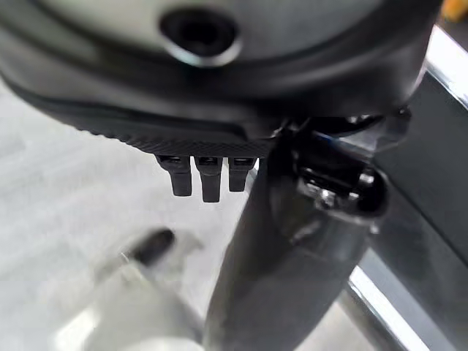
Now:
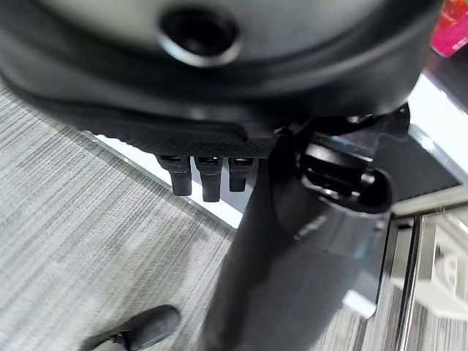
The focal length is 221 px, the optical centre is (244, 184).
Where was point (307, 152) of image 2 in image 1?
moved
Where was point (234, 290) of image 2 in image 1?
on the gripper
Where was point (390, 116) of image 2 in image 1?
on the gripper
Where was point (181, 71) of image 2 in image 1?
on the gripper
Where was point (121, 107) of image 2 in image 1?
on the gripper
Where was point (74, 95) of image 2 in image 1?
on the gripper
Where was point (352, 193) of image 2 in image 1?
on the gripper
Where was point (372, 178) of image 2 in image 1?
on the gripper
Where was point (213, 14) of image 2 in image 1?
on the gripper
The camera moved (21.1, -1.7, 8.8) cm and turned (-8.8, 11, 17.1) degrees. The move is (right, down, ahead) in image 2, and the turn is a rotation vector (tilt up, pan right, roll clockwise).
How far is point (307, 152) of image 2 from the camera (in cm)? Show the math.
Same point in image 1: it moved, so can't triangulate
Estimated depth: about 7.2 cm
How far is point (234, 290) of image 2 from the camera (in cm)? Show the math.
Same point in image 1: it moves with the camera, so can't triangulate
Estimated depth: about 9.3 cm
